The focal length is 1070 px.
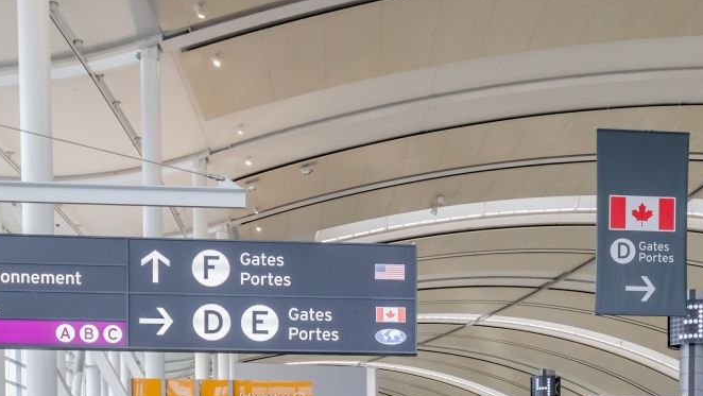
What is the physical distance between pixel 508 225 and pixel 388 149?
8688mm

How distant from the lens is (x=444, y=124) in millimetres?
21300

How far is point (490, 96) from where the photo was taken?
19.2 meters

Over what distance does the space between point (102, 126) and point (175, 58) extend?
308 centimetres

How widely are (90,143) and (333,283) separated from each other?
37.5 ft

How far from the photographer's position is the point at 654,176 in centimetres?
1265

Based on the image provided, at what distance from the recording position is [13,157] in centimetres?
1865

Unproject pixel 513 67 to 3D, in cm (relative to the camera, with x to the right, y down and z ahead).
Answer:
(277, -224, 1840)

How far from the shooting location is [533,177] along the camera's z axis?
81.9ft

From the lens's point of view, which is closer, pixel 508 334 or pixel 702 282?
pixel 702 282

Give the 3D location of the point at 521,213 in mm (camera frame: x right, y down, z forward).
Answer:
(4560, 426, 28814)

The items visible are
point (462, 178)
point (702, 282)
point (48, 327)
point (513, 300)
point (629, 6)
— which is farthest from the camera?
point (513, 300)

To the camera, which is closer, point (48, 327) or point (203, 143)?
point (48, 327)

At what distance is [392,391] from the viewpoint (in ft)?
213

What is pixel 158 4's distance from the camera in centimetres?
1365

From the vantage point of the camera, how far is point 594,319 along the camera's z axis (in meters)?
39.5

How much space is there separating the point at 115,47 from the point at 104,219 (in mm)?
9977

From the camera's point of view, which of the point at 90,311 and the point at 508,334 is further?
the point at 508,334

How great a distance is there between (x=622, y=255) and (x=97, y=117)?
8964 millimetres

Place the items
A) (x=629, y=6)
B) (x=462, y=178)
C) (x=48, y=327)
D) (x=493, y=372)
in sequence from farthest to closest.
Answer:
(x=493, y=372) > (x=462, y=178) > (x=629, y=6) > (x=48, y=327)

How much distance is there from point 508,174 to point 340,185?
12.7 ft

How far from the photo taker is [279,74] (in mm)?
16738

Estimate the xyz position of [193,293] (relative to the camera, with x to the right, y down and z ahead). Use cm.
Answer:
(-120, 73, 808)
